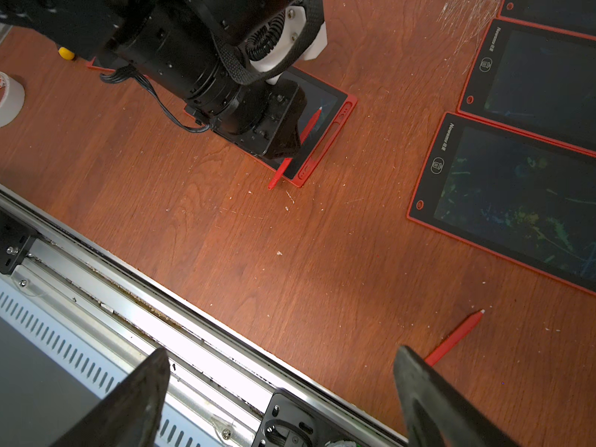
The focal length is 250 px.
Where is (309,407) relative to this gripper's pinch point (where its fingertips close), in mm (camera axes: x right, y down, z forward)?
(16, 137, 180)

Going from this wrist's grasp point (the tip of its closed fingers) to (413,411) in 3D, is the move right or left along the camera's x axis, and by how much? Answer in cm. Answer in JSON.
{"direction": "right", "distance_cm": 4.3}

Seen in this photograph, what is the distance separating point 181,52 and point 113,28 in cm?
4.1

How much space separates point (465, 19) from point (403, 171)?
9.11 inches

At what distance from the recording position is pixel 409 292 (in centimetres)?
29.7

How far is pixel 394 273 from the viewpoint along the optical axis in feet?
0.993

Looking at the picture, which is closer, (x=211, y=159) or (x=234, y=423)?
(x=234, y=423)

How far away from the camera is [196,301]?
31.1cm

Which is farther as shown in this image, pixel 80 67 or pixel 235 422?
pixel 80 67

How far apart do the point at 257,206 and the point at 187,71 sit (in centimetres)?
18.2

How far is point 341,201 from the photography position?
0.324m

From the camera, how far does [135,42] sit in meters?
0.136

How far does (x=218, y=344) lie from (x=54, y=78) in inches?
19.70

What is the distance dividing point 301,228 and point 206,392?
21.1cm

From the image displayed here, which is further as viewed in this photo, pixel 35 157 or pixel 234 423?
pixel 35 157

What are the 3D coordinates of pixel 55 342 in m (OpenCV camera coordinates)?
(-0.318, 0.146, 0.312)

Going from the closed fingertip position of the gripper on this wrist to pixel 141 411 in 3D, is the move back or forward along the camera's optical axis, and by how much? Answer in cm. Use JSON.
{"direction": "back", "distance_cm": 1.9}

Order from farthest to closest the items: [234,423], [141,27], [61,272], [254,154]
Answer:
[61,272] > [234,423] > [254,154] > [141,27]

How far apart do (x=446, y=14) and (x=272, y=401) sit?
0.529 meters

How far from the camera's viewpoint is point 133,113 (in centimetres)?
37.5

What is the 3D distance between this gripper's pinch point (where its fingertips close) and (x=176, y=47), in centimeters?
17.8

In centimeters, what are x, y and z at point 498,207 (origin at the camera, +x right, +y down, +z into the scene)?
(23.5, -1.8, 30.9)

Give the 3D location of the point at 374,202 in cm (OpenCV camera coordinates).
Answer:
(9.5, -2.5, 32.0)

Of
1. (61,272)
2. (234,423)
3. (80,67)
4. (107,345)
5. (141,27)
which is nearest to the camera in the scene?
(141,27)

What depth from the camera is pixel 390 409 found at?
27.5 centimetres

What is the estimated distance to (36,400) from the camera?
29.8 centimetres

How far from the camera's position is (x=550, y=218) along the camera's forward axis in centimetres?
30.2
